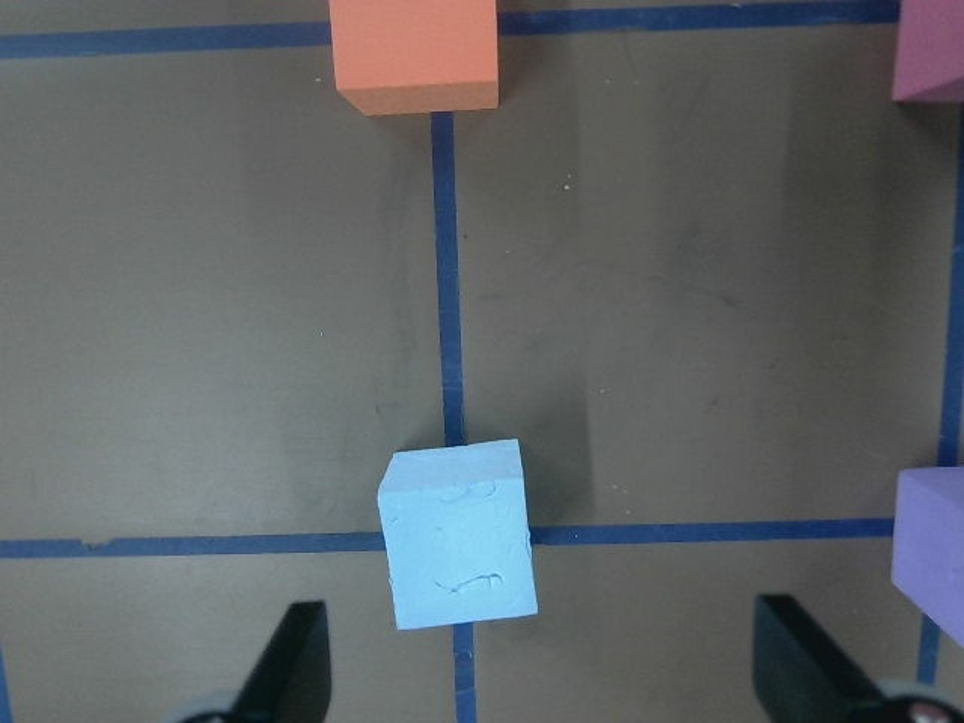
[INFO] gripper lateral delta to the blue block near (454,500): Left by 2.5cm.
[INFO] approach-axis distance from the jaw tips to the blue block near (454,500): 12.1cm.
